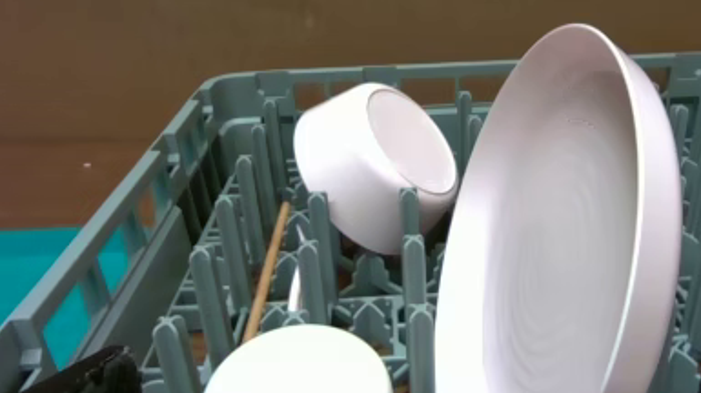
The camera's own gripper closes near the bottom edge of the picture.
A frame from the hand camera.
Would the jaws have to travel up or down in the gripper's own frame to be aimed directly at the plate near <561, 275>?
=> It's down in the gripper's frame.
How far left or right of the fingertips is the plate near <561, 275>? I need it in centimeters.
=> Estimate: 6.0 cm right.
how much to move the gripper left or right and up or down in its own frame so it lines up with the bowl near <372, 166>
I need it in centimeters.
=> It's 3.0 cm left and 7.5 cm down.
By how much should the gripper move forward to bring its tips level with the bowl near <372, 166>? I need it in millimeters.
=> 243 mm forward.
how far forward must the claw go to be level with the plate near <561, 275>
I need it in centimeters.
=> Still 13.9 cm.
